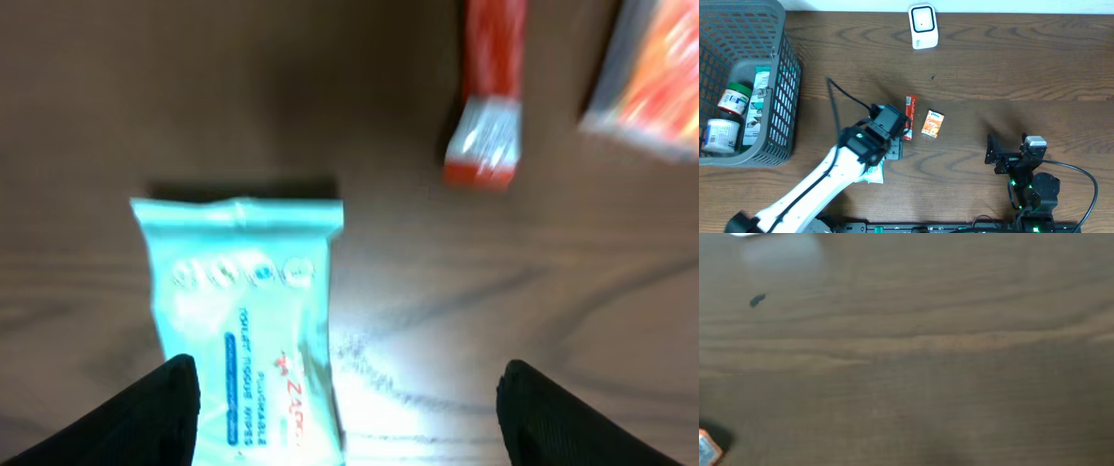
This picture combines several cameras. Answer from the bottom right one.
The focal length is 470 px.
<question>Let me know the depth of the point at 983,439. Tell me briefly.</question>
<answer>The depth of the point at 983,439 is 25.1 centimeters.</answer>
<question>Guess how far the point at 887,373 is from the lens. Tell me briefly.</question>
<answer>The z-distance from the camera to the point at 887,373 is 29.9 centimeters.</answer>
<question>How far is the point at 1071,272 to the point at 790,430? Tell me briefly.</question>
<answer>The distance from the point at 1071,272 to the point at 790,430 is 21.6 centimeters.</answer>
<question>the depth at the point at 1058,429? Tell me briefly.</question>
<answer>Along the camera's viewing axis, the point at 1058,429 is 24.6 centimeters out.</answer>
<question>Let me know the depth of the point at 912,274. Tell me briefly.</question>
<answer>From the viewpoint of this photo, the point at 912,274 is 36.8 centimeters away.</answer>
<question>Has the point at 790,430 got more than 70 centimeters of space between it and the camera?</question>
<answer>no</answer>
